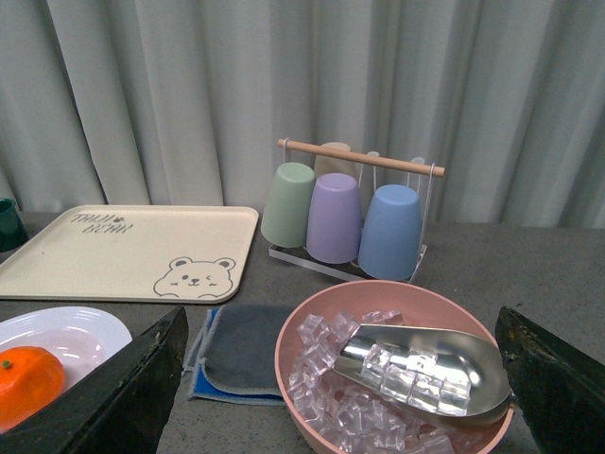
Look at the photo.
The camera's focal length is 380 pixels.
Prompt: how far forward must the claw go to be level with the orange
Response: 167 millimetres forward.

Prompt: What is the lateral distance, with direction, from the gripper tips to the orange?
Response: Close to 272 millimetres to the left.

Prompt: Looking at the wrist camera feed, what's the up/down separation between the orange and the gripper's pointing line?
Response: 233 millimetres down.

